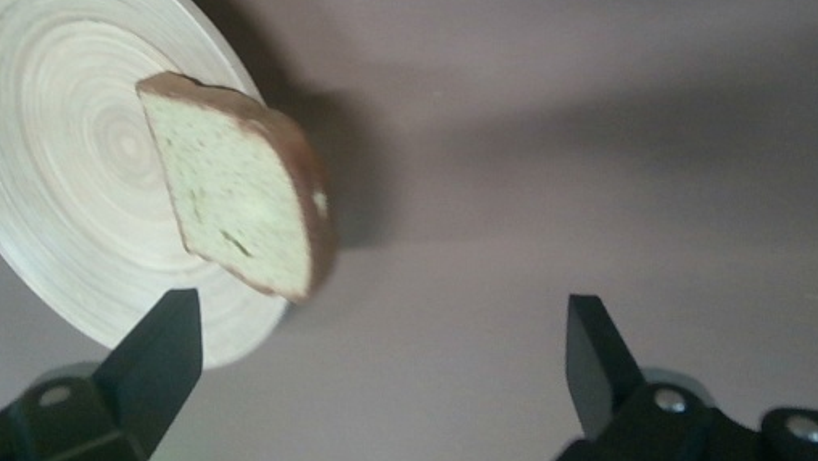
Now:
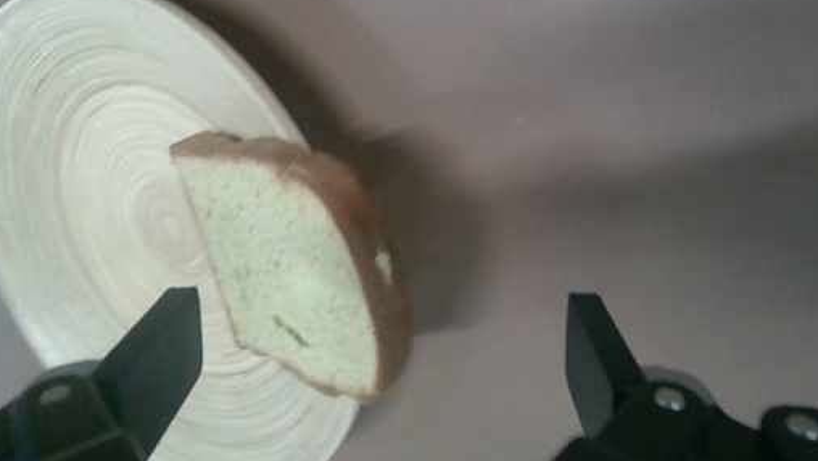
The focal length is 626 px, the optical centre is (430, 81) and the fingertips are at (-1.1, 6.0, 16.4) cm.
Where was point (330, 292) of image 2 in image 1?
[276, 219]
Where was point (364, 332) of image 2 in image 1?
[301, 251]
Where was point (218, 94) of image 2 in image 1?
[182, 43]
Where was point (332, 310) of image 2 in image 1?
[275, 232]
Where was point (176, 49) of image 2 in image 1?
[147, 1]
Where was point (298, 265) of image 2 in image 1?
[250, 195]
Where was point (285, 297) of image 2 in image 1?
[235, 218]
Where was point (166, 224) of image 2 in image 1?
[123, 144]
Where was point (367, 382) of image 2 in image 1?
[300, 288]
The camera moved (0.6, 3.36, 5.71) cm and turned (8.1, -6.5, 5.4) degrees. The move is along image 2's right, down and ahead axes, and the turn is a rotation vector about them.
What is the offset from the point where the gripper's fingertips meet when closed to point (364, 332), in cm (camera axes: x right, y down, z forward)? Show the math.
Same point in image 1: (301, 251)
Lens distortion: small
Corrected for the turn = (301, 251) rotated by (-8.1, 6.5, -5.4) degrees = (390, 356)
Disparity in x = 390 − 364 = 26 px
Pixels from centre = 390 − 430 = -40 px
Depth = (focal length × move right − pixels from centre × move ahead) ÷ disparity = (626 × 0.6 − (-40) × 5.71) ÷ 26 = (375.6 − (-228.4)) ÷ 26 = 604 ÷ 26 = 23.2 cm
Right of the camera = (x − centre x) × depth ÷ focal length = (364 − 430) × 23.2 ÷ 626 = -2.4 cm
Down from the camera = (y − centre y) × depth ÷ focal length = (332 − 81) × 23.2 ÷ 626 = 9.3 cm
Offset = (right, down, depth) − fingertips = (-2.4, 9.3, 23.2) − (-1.1, 6.0, 16.4) = (-1.3, 3.3, 6.8) cm
Between the fingers? no
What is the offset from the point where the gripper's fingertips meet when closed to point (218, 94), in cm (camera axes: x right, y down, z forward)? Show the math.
Same point in image 1: (182, 43)
Lens distortion: small
Corrected for the turn = (182, 43) rotated by (-8.1, 6.5, -5.4) degrees = (262, 151)
Disparity in y = 151 − 94 = 57 px
Pixels from centre = 151 − 81 = 70 px
Depth = (focal length × move down − pixels from centre × move ahead) ÷ disparity = (626 × 3.36 − 70 × 5.71) ÷ 57 = (2103.36 − 399.7) ÷ 57 = 1703.66 ÷ 57 = 29.9 cm
Right of the camera = (x − centre x) × depth ÷ focal length = (218 − 430) × 29.9 ÷ 626 = -10.1 cm
Down from the camera = (y − centre y) × depth ÷ focal length = (94 − 81) × 29.9 ÷ 626 = 0.6 cm
Offset = (right, down, depth) − fingertips = (-10.1, 0.6, 29.9) − (-1.1, 6.0, 16.4) = (-9.0, -5.4, 13.5) cm
Between the fingers? no
